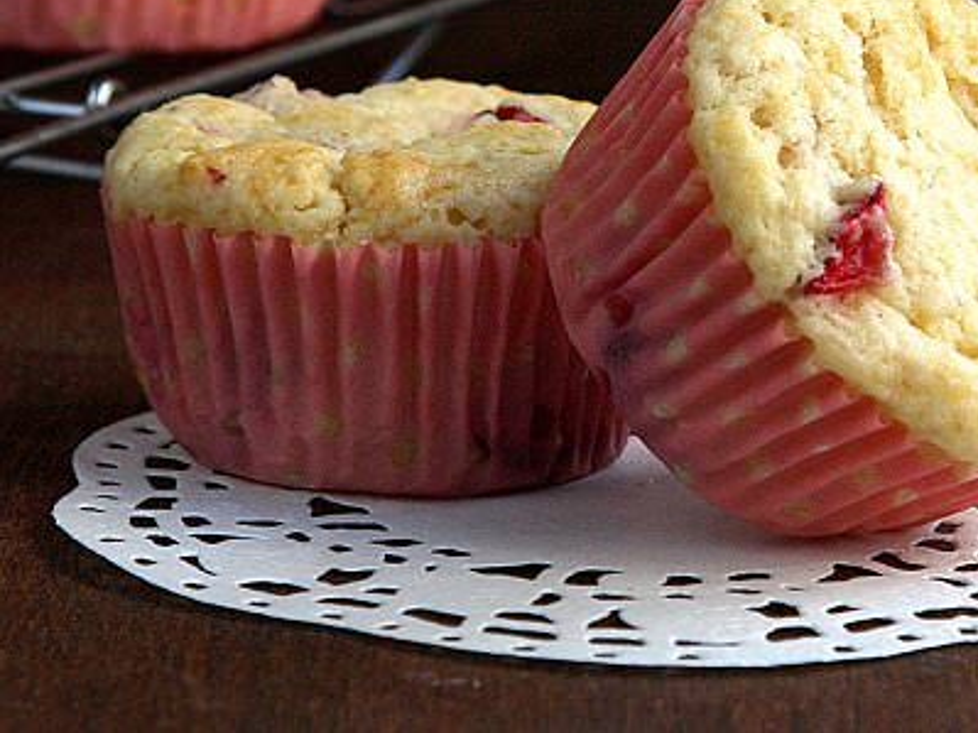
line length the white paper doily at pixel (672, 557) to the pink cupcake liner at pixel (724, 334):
3.2 cm
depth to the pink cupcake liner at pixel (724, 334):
53.7 cm
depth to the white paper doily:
55.2 cm
